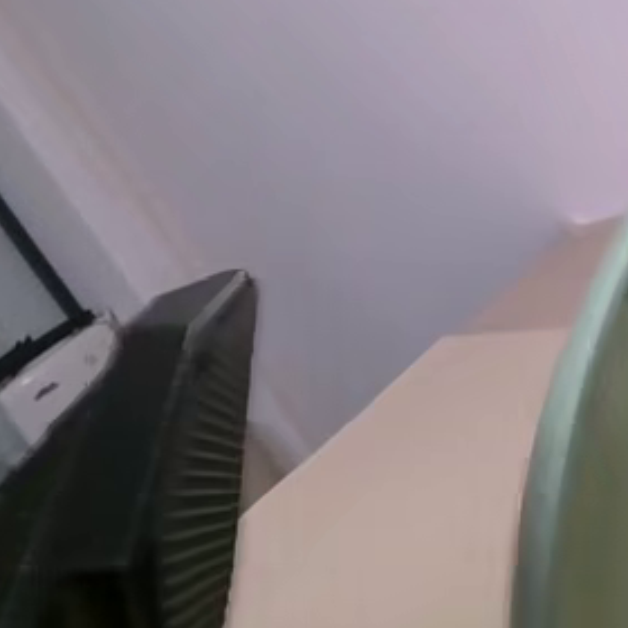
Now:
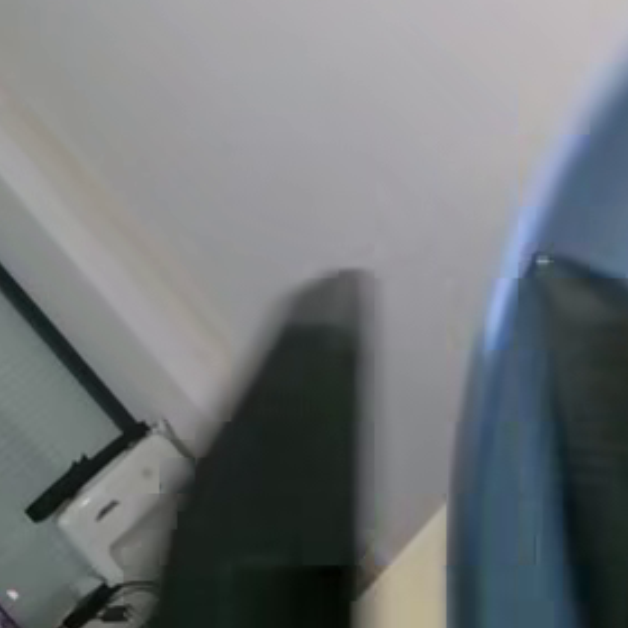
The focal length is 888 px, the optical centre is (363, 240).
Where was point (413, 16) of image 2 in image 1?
out of view
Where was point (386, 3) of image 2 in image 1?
out of view
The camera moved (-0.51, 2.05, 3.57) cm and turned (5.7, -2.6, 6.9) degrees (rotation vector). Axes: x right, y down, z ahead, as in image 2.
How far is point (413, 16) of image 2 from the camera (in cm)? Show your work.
In image 1: out of view, so can't triangulate
Depth by eye ≈ 82.8 cm
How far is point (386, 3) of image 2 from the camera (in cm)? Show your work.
In image 1: out of view, so can't triangulate
Depth by eye ≈ 83.6 cm
